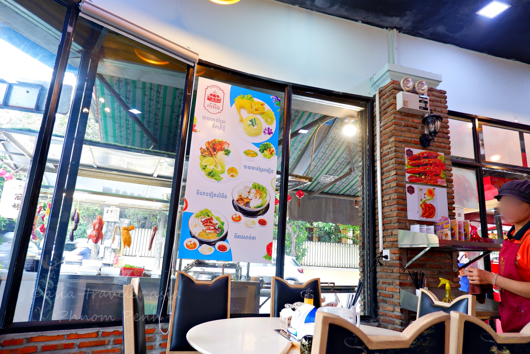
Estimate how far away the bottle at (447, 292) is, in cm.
248.2
